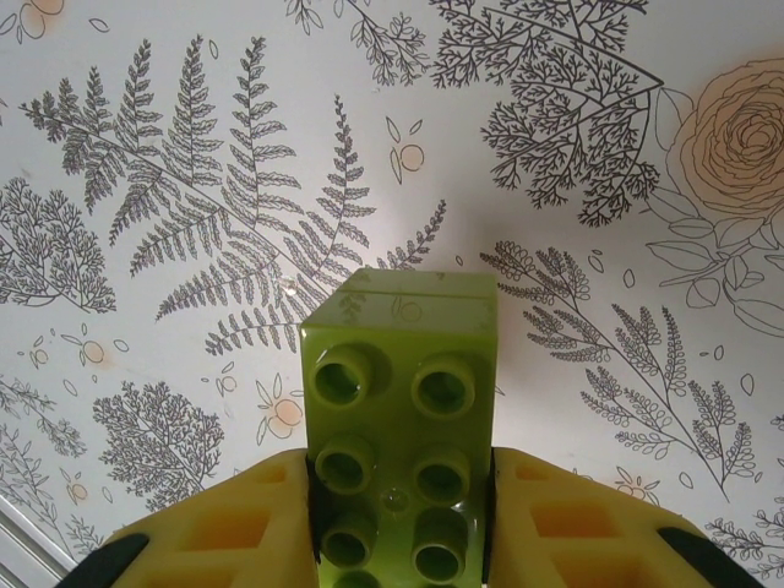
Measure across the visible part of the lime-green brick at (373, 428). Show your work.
Real span ~ 3.1 cm
Edge pixels: (308, 428), (490, 428)
Span in the image = 490 - 308 = 182 px
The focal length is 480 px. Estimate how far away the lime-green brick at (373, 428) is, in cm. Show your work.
Distance from the camera = focal length * real span / span in the image = 480 * 3.1 / 182 = 8.2 cm
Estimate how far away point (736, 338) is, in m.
0.136
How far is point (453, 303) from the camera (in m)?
0.089
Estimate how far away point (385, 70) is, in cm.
13.4
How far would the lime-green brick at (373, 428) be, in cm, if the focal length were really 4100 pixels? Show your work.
Distance from the camera = focal length * real span / span in the image = 4100 * 3.1 / 182 = 69.8 cm
